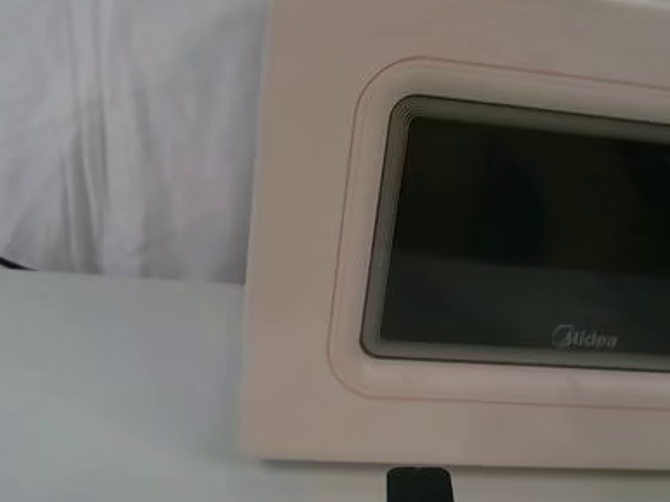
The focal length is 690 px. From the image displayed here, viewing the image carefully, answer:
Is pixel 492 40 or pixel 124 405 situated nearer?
pixel 492 40

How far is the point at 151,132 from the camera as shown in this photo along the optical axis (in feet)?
1.979

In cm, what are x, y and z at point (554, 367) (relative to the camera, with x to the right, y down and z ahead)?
(11.1, 5.9, 34.2)

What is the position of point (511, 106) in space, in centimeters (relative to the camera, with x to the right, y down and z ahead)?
(7.5, -6.2, 28.9)

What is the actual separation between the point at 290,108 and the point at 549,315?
0.160 metres

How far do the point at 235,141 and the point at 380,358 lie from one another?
0.336m

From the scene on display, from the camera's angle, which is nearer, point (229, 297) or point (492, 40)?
point (492, 40)

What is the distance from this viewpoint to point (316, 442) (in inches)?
13.35

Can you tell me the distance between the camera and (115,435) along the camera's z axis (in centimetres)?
37.1

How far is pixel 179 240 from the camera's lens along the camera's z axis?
636 mm

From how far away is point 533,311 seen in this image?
1.082 ft

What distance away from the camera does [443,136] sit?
292 mm

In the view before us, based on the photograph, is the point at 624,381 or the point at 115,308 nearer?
the point at 624,381

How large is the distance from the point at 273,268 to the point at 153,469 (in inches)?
4.90

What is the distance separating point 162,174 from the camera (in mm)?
615

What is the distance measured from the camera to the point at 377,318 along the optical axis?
322mm

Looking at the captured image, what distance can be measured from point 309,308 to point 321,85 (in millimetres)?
99

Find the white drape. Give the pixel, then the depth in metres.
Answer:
[26,85], 0.583 metres
